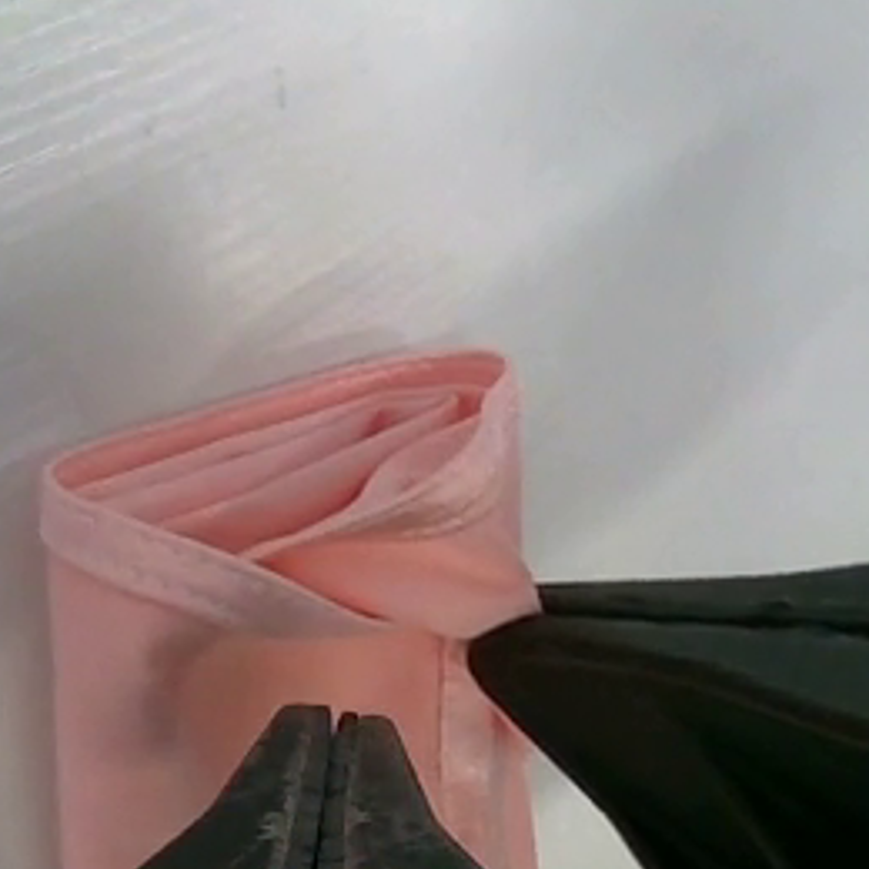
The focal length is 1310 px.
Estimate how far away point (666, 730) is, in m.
0.161
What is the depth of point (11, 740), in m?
0.181
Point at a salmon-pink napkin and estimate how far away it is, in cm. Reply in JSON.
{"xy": [299, 539], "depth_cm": 17.1}
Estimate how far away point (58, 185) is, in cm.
16.4
